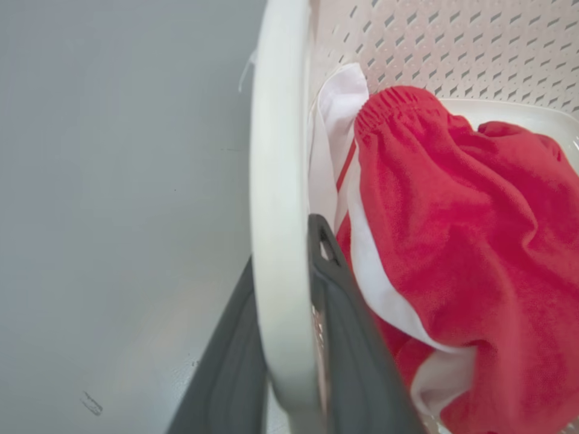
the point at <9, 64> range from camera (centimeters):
21.1
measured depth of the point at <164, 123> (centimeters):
21.7
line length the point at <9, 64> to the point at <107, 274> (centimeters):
18.2
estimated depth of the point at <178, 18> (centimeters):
22.3
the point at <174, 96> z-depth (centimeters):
21.9
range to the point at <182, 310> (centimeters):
21.0
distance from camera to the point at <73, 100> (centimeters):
21.3
